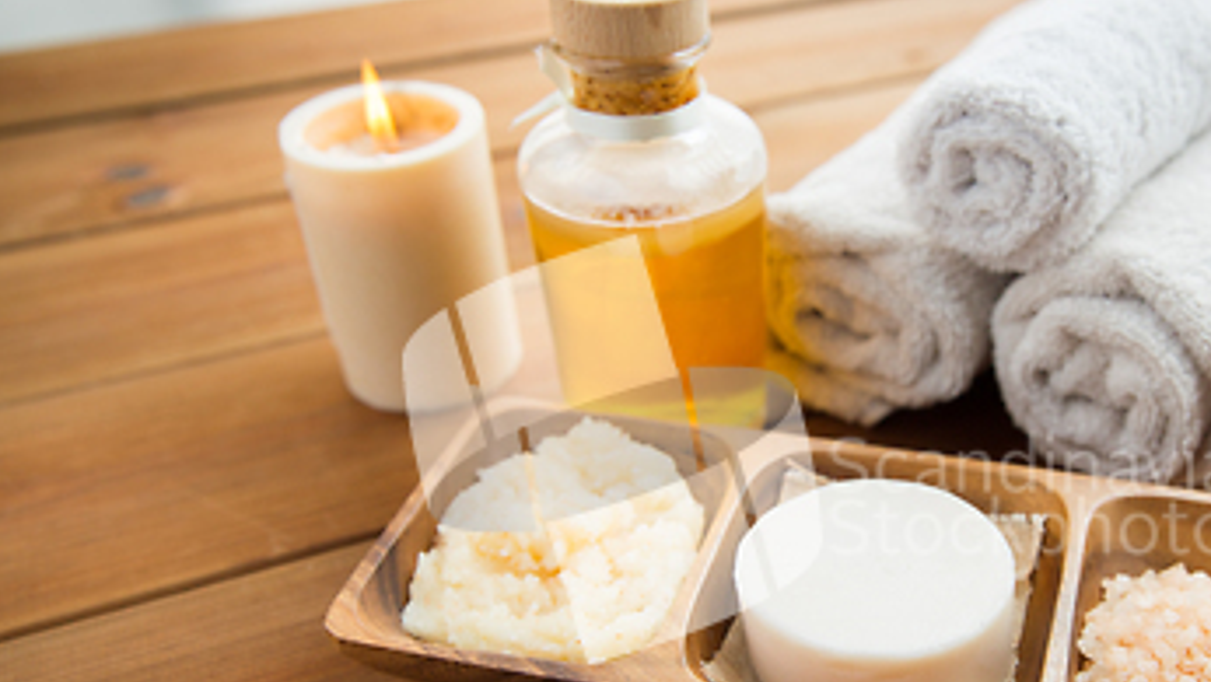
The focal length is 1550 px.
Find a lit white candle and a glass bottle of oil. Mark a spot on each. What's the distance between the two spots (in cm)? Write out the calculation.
Lit white candle: at (397, 229), depth ≈ 46.4 cm
Glass bottle of oil: at (649, 183), depth ≈ 43.8 cm
Gap across the image ≈ 7.9 cm
Depth gap = 46.4 − 43.8 = 2.6 cm
Distance = √(gap across the image² + depth gap²) = √(7.9² + 2.6²) = 8.3 cm
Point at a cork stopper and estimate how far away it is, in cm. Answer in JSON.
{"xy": [628, 8], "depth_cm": 40.3}
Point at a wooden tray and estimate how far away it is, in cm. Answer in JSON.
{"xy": [1051, 627], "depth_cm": 39.9}
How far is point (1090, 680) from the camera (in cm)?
39.3
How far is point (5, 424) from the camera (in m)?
0.500
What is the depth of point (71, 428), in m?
0.500
